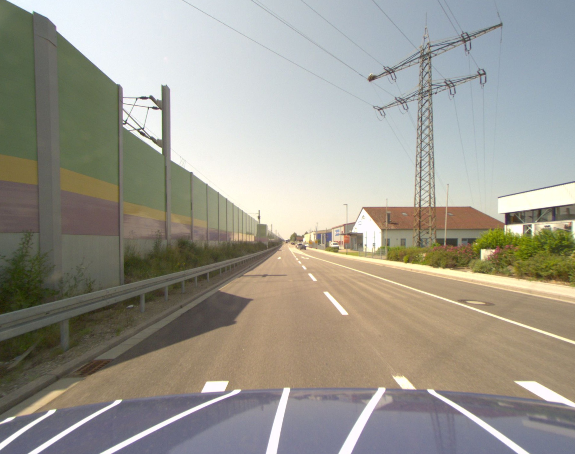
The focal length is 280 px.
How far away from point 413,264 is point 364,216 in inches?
1349

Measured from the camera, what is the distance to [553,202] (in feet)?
94.8

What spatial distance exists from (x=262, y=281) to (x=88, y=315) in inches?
348

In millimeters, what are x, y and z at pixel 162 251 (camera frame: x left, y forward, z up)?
(6272, 14022, -1274)

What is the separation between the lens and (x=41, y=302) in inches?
222

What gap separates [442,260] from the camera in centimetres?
1760

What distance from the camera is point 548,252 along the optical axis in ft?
39.1

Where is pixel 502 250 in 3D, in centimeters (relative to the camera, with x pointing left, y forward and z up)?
(-1140, 1487, -126)

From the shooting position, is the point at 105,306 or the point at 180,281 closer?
the point at 105,306

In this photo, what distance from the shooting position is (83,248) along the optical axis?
706 cm

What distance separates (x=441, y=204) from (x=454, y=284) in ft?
163

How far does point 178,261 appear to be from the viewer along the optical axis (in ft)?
46.5

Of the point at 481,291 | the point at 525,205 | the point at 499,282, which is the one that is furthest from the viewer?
the point at 525,205

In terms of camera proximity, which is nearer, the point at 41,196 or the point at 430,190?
the point at 41,196

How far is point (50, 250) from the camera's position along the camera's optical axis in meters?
6.08

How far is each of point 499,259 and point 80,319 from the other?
1730 centimetres

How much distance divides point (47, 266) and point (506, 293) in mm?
13462

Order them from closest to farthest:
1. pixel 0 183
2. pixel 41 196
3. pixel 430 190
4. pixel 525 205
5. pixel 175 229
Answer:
1. pixel 0 183
2. pixel 41 196
3. pixel 175 229
4. pixel 525 205
5. pixel 430 190

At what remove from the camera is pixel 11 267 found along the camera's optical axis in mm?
5496

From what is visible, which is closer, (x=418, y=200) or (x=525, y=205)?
(x=525, y=205)

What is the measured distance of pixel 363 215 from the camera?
56.3 m

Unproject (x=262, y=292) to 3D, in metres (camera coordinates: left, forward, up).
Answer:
(0.91, 10.10, -2.40)

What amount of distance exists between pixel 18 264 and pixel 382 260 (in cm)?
2578
